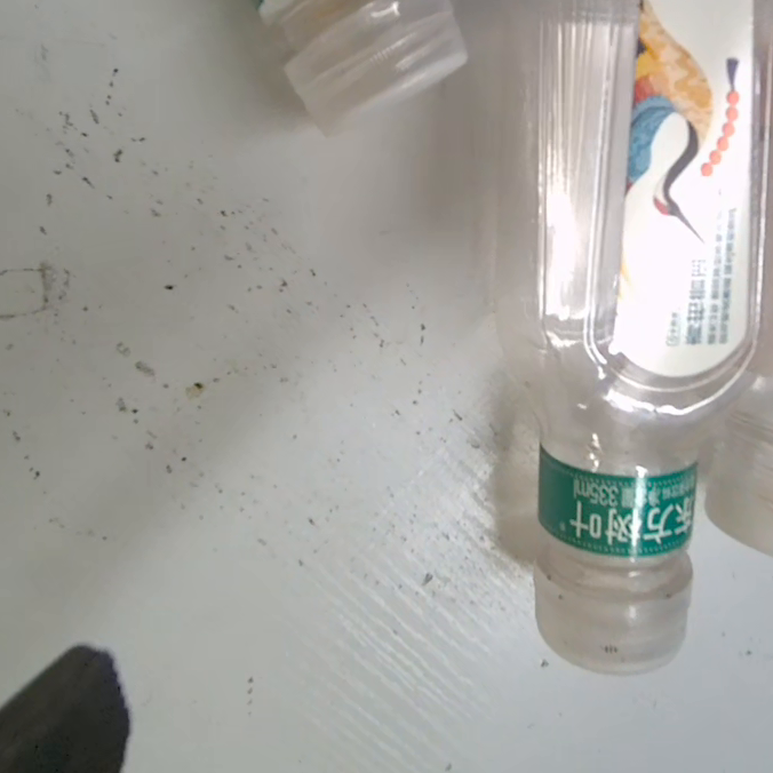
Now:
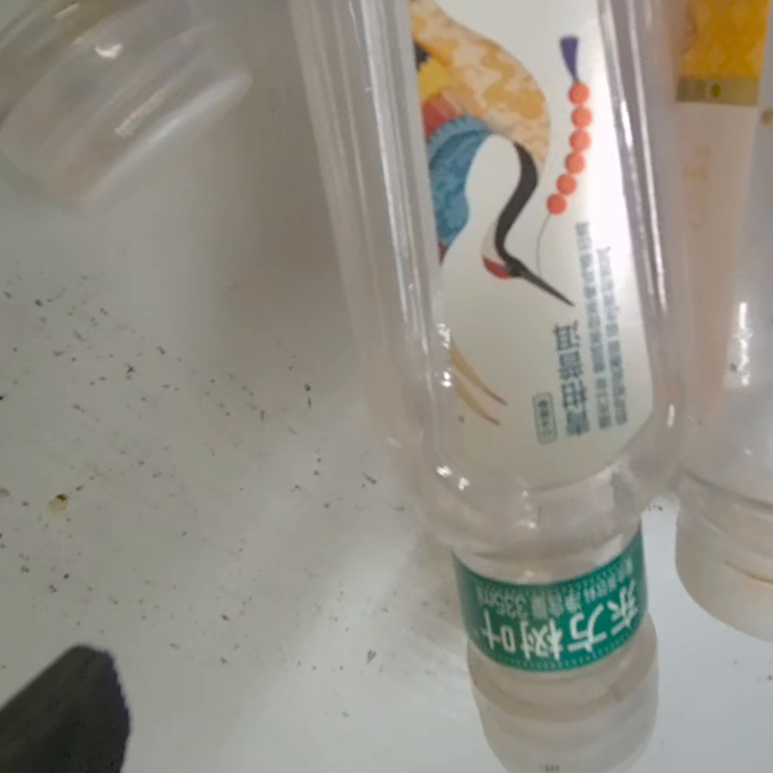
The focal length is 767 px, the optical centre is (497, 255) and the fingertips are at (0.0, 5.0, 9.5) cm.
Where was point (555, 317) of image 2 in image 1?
[693, 251]
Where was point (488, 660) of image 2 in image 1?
[570, 549]
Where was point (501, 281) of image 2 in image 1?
[662, 216]
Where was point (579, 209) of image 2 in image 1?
[720, 177]
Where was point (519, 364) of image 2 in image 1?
[663, 280]
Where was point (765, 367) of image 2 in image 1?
out of view
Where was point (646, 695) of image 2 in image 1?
[683, 607]
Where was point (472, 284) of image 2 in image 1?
[643, 214]
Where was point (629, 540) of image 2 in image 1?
[697, 456]
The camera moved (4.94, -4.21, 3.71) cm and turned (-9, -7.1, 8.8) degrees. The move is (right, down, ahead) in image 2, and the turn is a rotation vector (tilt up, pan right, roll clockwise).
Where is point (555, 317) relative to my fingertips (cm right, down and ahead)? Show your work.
Same point in image 1: (693, 251)
Lens distortion: small
Corrected for the turn = (693, 251) rotated by (9, 7.1, -8.8) degrees = (790, 88)
Shift in x = 790 − 555 = 235 px
Pixels from centre = 790 − 497 = 293 px
Depth = (focal length × move right − pixels from centre × move ahead) ÷ shift = (767 × 4.94 − 293 × 3.71) ÷ 235 = (3788.98 − 1087.03) ÷ 235 = 2701.95 ÷ 235 = 11.5 cm
Right of the camera = (x − centre x) × depth ÷ focal length = (555 − 497) × 11.5 ÷ 767 = 0.9 cm
Down from the camera = (y − centre y) × depth ÷ focal length = (317 − 255) × 11.5 ÷ 767 = 0.9 cm
Offset = (right, down, depth) − fingertips = (0.9, 0.9, 11.5) − (0.0, 5.0, 9.5) = (0.9, -4.1, 2.0) cm
Between the fingers? no
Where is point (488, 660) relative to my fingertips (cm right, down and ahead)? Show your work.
Same point in image 1: (570, 549)
Lens distortion: small
Corrected for the turn = (570, 549) rotated by (9, 7.1, -8.8) degrees = (696, 402)
Shift in y = 402 − 660 = -258 px
Pixels from centre = 402 − 255 = 147 px
Depth = (focal length × move down − pixels from centre × move ahead) ÷ shift = (767 × (-4.21) − 147 × 3.71) ÷ (-258) = (-3229.07 − 545.37) ÷ (-258) = -3774.44 ÷ (-258) = 14.6 cm
Right of the camera ≈ -0.2 cm
Down from the camera ≈ 7.3 cm
Offset = (right, down, depth) − fingertips = (-0.2, 7.3, 14.6) − (0.0, 5.0, 9.5) = (-0.2, 2.3, 5.1) cm
Between the fingers? no
